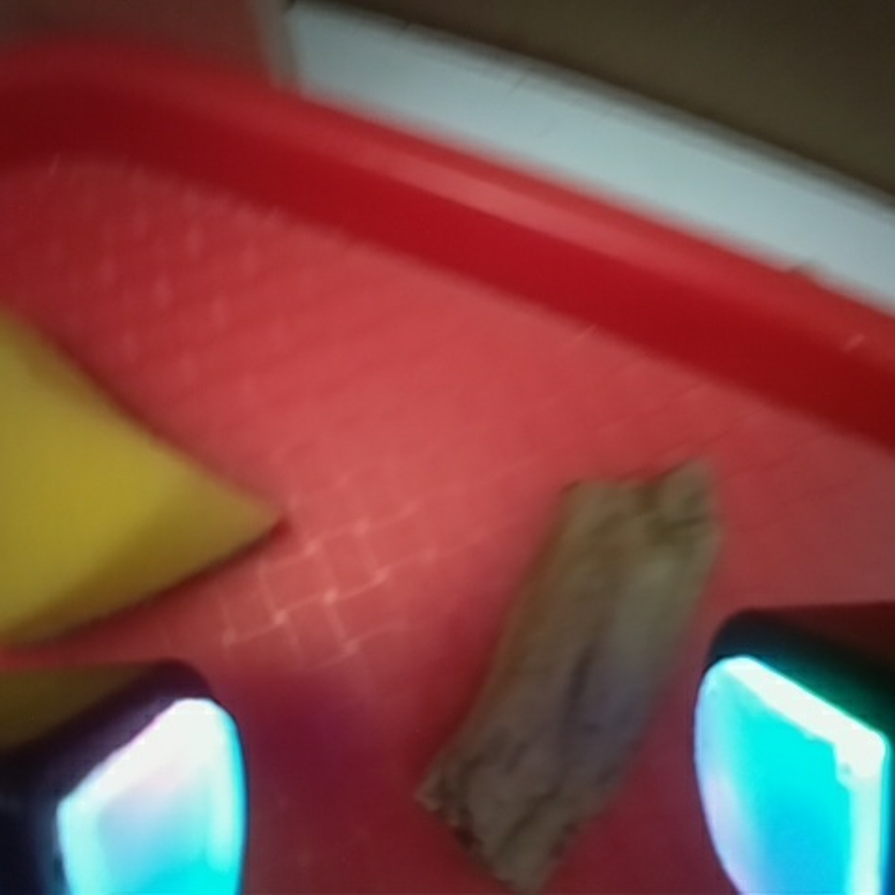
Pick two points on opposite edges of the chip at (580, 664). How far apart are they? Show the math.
True size: about 2.4 cm
Edge pixels: (505, 626), (660, 704)
Size in pixels = sqrt((660 - 505)^2 + (704 - 626)^2) = 174 px
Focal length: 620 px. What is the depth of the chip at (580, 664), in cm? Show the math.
Distance from the camera = focal length * true size / size in pixels = 620 * 2.4 / 174 = 8.6 cm
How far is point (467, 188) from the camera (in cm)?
10.1
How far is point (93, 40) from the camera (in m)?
0.107
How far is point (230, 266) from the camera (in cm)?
11.1
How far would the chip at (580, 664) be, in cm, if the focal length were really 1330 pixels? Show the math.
Distance from the camera = focal length * true size / size in pixels = 1330 * 2.4 / 174 = 18.3 cm
